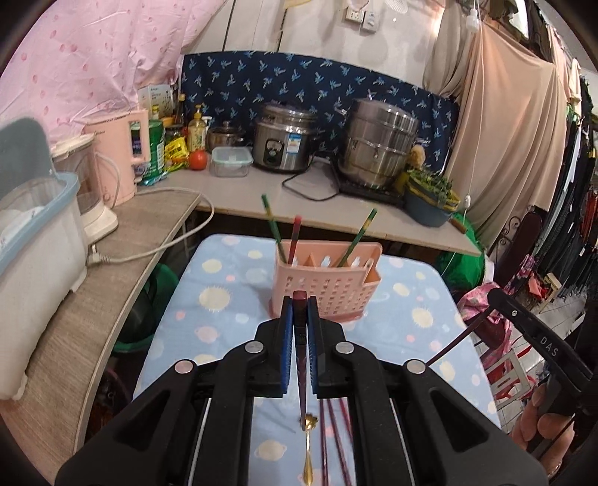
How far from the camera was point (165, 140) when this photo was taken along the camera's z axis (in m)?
0.763

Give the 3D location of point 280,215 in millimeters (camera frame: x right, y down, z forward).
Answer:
(-53, -74, 637)

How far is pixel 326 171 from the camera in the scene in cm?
103.5

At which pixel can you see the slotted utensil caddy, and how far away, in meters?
[325, 283], 0.350 meters

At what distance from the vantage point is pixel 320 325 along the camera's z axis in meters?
0.094

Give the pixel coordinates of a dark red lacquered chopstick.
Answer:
[300,359]

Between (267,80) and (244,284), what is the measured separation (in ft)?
3.082

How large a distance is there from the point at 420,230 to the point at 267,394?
0.830 meters

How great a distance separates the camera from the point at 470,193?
105.4 cm

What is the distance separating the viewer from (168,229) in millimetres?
452

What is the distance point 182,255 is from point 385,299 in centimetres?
61.7

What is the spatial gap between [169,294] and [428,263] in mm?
1030

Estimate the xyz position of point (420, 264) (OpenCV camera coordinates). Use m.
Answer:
(0.370, 0.068, 0.636)

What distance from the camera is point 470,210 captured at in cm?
114.4

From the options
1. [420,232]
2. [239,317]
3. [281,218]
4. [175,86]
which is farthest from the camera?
[175,86]

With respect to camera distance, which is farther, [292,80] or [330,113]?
[330,113]

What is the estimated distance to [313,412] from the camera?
0.911ft

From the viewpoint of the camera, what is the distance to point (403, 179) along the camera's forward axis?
0.887 meters

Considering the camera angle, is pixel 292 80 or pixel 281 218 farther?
pixel 292 80
